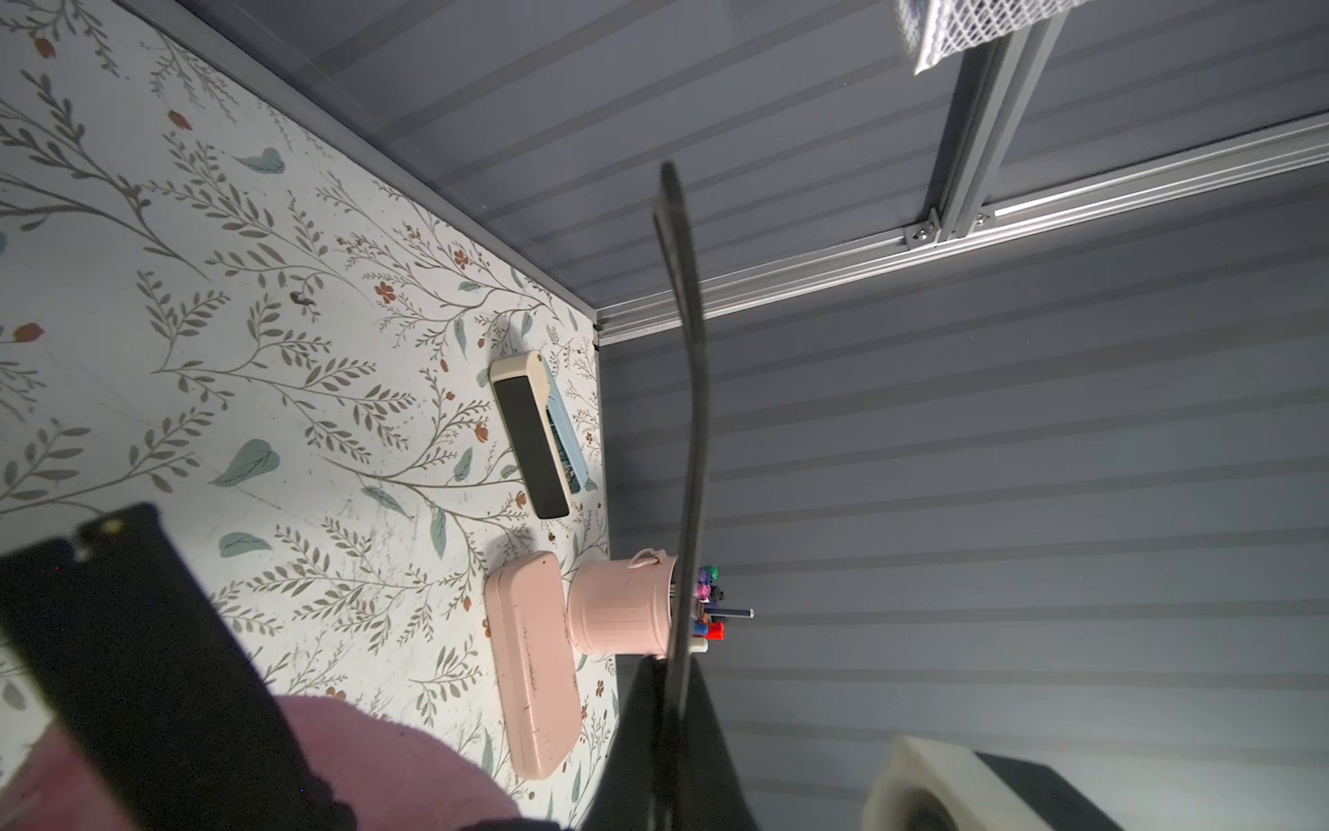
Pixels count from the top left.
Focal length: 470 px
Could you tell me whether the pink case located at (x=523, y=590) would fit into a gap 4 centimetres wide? No
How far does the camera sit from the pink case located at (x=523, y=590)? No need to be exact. 0.39 metres
